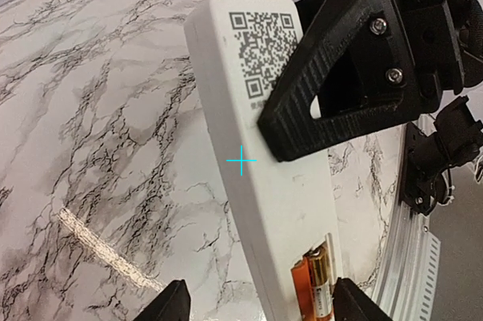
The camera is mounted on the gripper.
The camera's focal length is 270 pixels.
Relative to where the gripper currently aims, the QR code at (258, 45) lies 0.1 cm to the left and 8.5 cm up.
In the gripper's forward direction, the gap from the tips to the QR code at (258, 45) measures 1.5 cm.
